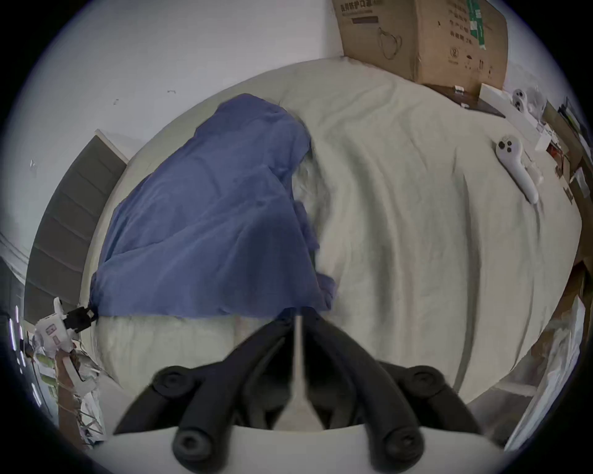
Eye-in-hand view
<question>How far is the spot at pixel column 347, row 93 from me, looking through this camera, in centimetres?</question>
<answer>28.4</answer>
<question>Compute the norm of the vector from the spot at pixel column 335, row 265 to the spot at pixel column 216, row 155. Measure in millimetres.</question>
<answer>269</answer>
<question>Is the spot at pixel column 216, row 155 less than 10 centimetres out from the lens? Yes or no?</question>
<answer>no</answer>
